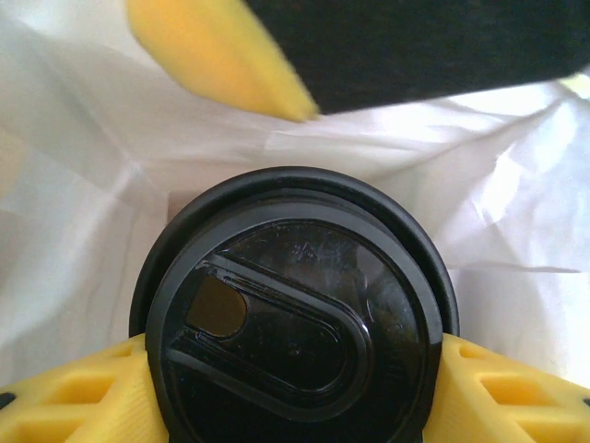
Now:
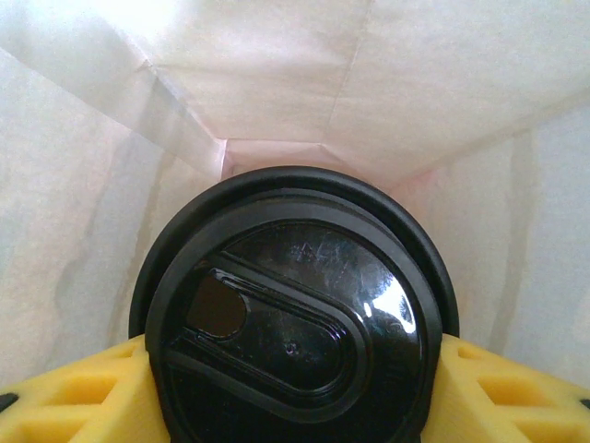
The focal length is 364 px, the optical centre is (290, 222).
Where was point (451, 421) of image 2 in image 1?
on the gripper
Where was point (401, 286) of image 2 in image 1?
moved
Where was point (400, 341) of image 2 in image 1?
moved
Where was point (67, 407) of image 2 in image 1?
on the gripper
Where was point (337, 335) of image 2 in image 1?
moved
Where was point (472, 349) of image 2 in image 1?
on the gripper
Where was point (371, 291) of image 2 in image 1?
moved
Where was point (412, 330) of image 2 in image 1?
moved
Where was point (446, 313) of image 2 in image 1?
on the gripper
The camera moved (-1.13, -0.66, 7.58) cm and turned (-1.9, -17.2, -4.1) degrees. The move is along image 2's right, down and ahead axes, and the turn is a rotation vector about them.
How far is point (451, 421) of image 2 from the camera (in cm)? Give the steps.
Match in image 1: it moves with the camera, so can't triangulate
Estimated depth ≈ 7.2 cm
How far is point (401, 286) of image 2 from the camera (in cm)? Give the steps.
Match in image 1: it moved, so can't triangulate
Estimated depth ≈ 8.1 cm
